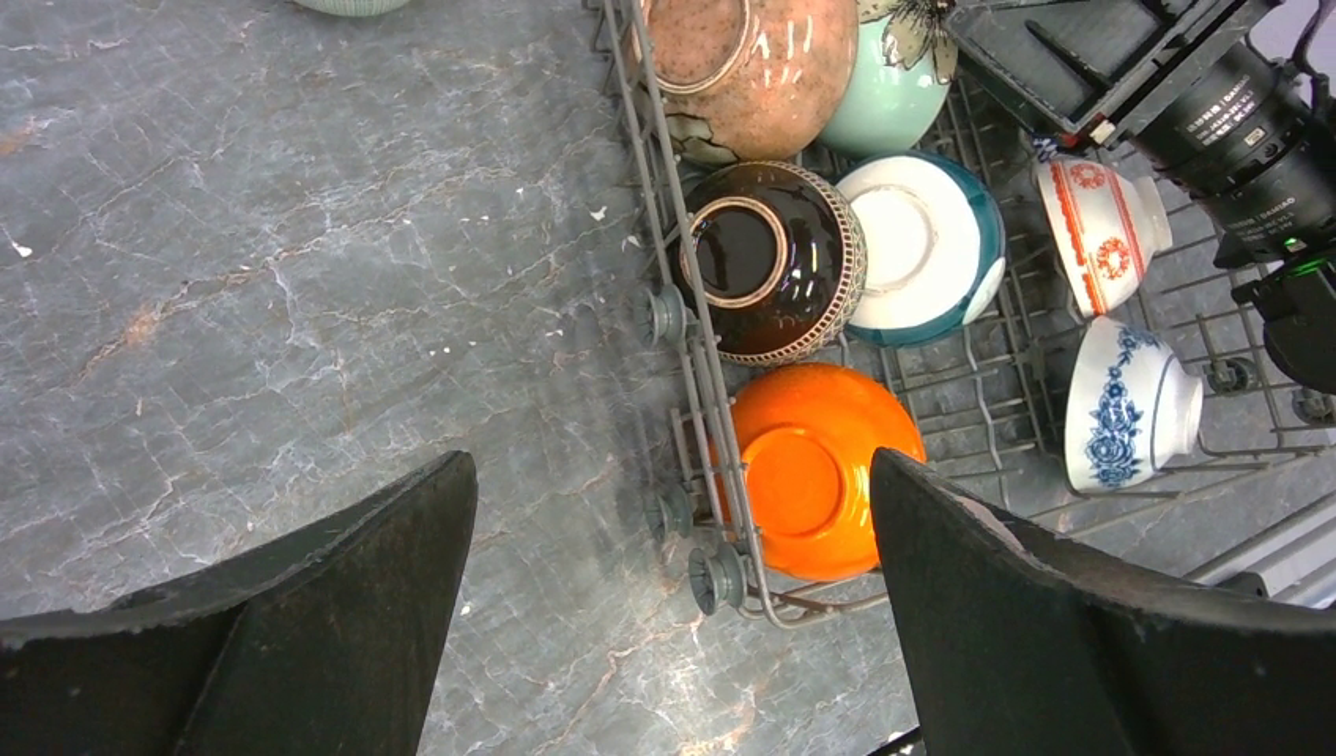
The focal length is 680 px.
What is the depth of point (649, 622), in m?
0.368
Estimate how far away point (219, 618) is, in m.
0.066
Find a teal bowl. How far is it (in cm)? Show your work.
Position in the image: (930, 307)
Edge pixels: (919, 151), (929, 341)
Size in the image = sqrt((929 - 919)^2 + (341 - 151)^2) = 190 px
True size ≈ 10.1 cm
Distance from the camera = focal length * true size / size in the image = 680 * 10.1 / 190 = 36.1 cm
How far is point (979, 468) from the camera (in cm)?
46.1
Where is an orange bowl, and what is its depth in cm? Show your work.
Position in the image: (818, 416)
Edge pixels: (810, 364), (860, 571)
Size in the image = sqrt((860 - 810)^2 + (571 - 364)^2) = 213 px
True size ≈ 10.3 cm
Distance from the camera = focal length * true size / size in the image = 680 * 10.3 / 213 = 32.9 cm
